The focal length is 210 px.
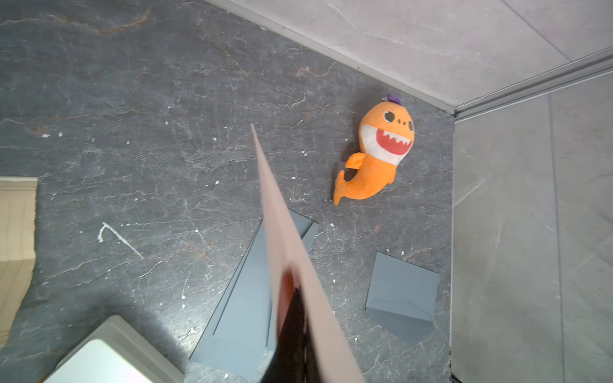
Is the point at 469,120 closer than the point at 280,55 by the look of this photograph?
No

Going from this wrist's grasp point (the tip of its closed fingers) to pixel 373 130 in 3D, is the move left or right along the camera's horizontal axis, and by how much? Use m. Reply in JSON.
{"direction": "right", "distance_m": 0.133}

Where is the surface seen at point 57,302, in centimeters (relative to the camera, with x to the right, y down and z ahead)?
(-31.5, 14.3, 27.2)

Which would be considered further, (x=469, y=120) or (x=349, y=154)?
(x=469, y=120)

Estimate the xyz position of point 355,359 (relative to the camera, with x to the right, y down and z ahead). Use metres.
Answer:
(0.104, 0.343, 0.443)

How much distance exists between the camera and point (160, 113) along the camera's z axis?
33.3cm

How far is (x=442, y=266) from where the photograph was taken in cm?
57.5

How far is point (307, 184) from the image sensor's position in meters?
0.428

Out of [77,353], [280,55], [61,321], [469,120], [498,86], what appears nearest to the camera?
[77,353]

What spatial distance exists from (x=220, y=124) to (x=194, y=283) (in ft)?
0.804

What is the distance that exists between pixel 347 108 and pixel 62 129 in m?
0.474

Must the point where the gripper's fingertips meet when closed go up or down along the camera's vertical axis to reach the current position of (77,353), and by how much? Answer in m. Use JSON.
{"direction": "down", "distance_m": 0.126}

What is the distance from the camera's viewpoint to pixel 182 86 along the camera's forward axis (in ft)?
1.144

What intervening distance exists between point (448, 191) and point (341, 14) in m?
0.510

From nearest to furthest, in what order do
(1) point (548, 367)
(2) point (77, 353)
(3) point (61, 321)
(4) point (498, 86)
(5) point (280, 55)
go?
(2) point (77, 353), (3) point (61, 321), (5) point (280, 55), (1) point (548, 367), (4) point (498, 86)

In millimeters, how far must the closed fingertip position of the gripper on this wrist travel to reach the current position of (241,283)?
305

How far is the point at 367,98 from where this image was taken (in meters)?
0.510

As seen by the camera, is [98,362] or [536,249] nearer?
[98,362]

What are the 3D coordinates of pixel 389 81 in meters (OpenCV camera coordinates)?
(0.214, -0.243, 0.546)

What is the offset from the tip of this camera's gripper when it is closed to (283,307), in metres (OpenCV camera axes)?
(-0.014, 0.022, 0.039)

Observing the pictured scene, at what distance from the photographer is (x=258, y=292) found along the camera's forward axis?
0.370 meters

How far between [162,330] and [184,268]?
8.3cm

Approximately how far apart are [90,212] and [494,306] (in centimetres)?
87.2

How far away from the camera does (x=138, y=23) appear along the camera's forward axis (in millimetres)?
330

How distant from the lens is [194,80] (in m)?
0.357

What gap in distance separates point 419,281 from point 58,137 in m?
0.721

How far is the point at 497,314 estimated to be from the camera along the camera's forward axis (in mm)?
552
